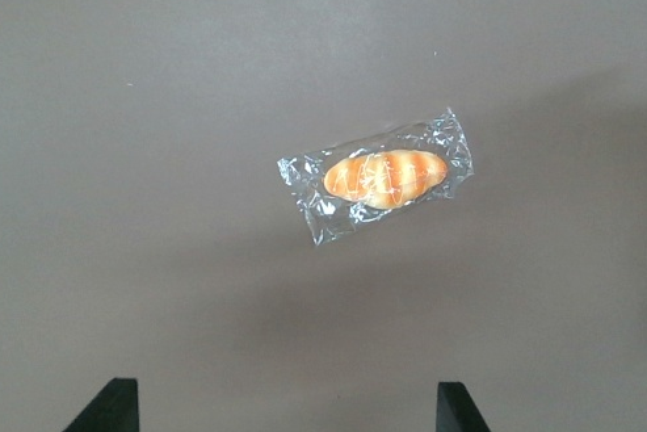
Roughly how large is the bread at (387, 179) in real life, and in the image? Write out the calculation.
Real size ≈ 13.4 cm
Endpoints: (327, 189), (447, 171)
Size in the image = √((447 − 327)² + (189 − 171)²) = 121 px
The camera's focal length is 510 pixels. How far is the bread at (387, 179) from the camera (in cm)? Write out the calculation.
Depth = focal length × real size / size in the image = 510 × 13.4 / 121 = 56.5 cm
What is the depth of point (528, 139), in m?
0.576
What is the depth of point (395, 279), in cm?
59.9
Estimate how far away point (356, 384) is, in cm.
61.9
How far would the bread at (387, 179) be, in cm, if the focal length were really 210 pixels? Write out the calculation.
Depth = focal length × real size / size in the image = 210 × 13.4 / 121 = 23.3 cm
